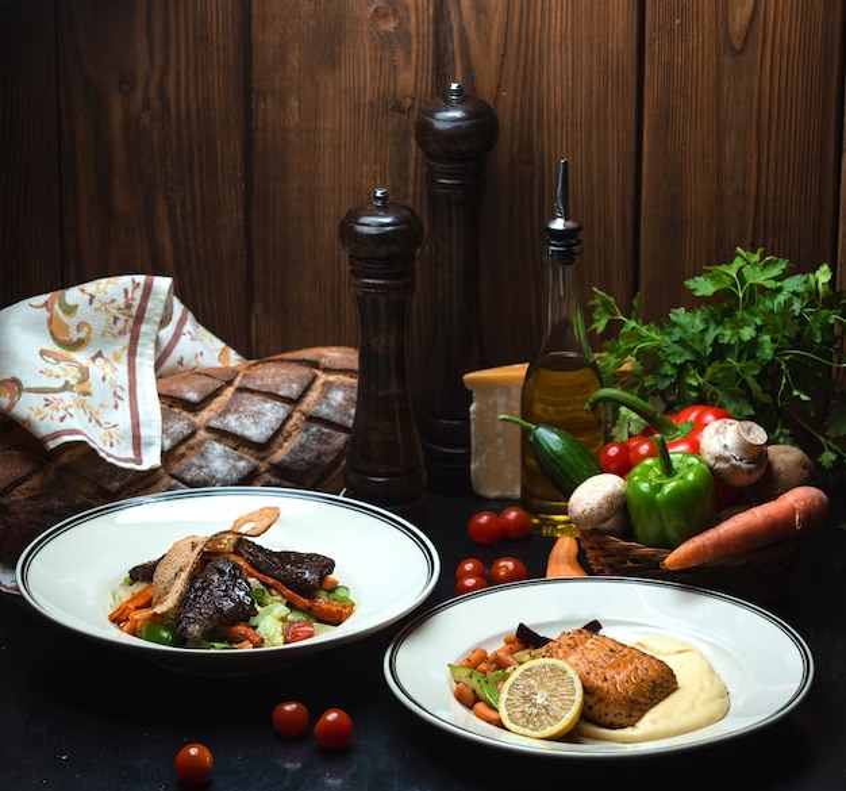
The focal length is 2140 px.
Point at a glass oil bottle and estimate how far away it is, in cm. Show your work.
Location: (558, 368)
Endpoints: (550, 533), (566, 162)
Size in pixels = sqrt((566 - 550)^2 + (533 - 162)^2) = 371 px
Physical size: about 29.4 cm
Depth = focal length * physical size / size in pixels = 2140 * 29.4 / 371 = 169.6 cm
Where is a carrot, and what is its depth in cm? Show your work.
Location: (754, 528)
Endpoints: (662, 564), (827, 499)
Size in pixels = sqrt((827 - 662)^2 + (564 - 499)^2) = 177 px
Physical size: about 12.5 cm
Depth = focal length * physical size / size in pixels = 2140 * 12.5 / 177 = 151.1 cm
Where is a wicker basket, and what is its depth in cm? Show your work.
Location: (711, 576)
Endpoints: (584, 552), (787, 576)
Size in pixels = sqrt((787 - 584)^2 + (576 - 552)^2) = 204 px
Physical size: about 14.7 cm
Depth = focal length * physical size / size in pixels = 2140 * 14.7 / 204 = 154.2 cm
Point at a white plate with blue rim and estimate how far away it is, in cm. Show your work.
Location: (623, 617)
Endpoints: (388, 653), (810, 657)
Size in pixels = sqrt((810 - 388)^2 + (657 - 653)^2) = 422 px
Physical size: about 28.7 cm
Depth = focal length * physical size / size in pixels = 2140 * 28.7 / 422 = 145.5 cm
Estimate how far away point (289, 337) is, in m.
1.88
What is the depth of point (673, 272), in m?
1.82
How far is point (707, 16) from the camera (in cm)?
176.0
